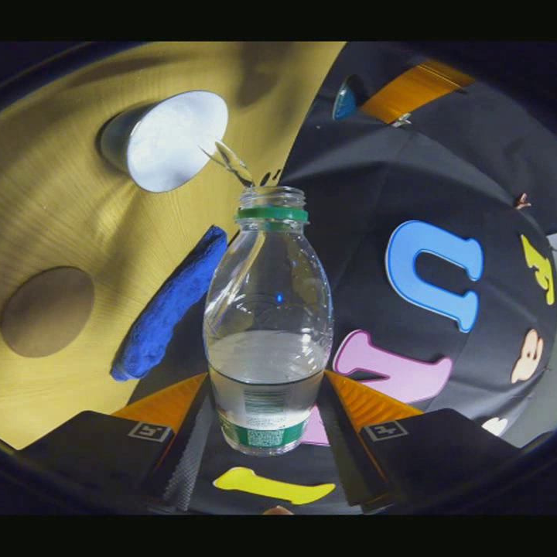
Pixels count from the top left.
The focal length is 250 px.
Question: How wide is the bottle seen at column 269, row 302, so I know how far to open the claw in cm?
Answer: about 5.9 cm

